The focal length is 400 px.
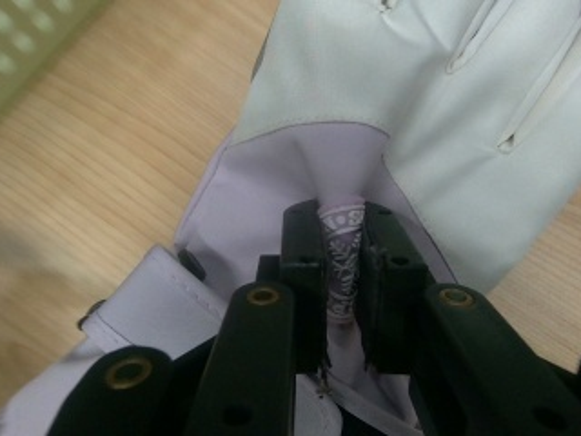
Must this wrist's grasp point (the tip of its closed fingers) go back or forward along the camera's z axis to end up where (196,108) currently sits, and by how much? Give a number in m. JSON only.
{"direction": "forward", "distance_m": 0.105}

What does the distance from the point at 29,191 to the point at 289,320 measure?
20.4 cm

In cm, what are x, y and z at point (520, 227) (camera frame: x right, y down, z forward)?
(6.9, 0.3, 11.6)

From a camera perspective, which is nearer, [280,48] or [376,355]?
[376,355]

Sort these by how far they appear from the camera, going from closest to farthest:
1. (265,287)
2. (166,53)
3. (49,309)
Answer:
(265,287), (49,309), (166,53)

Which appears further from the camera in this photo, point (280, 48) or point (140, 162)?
point (140, 162)

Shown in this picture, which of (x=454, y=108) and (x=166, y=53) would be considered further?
(x=166, y=53)

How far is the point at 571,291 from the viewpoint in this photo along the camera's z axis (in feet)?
0.602

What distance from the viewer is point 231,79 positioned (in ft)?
0.723

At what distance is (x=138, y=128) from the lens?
216 millimetres

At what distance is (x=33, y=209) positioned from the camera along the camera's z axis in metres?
0.209

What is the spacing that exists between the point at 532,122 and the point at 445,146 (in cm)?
2.4

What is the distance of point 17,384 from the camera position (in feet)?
0.618

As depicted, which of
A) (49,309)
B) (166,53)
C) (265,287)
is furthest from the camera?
(166,53)

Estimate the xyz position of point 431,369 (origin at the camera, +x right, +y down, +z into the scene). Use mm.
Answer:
(25, 27, 71)

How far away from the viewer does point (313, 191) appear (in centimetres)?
11.1

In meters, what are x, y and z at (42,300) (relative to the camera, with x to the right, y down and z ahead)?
(-0.123, 0.041, 0.197)

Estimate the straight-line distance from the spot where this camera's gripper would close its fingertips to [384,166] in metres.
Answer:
0.027

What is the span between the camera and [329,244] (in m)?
0.096

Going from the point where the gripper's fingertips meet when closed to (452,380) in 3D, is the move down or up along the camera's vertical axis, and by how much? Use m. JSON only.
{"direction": "down", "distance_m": 0.018}

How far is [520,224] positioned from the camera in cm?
11.5

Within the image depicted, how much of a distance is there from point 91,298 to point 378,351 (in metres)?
0.165

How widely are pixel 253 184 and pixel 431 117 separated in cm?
5.4

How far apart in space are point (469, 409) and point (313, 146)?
68mm

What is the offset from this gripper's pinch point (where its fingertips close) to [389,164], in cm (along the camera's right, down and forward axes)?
(1.8, -2.2, 0.2)

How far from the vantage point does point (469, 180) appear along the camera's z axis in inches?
4.50
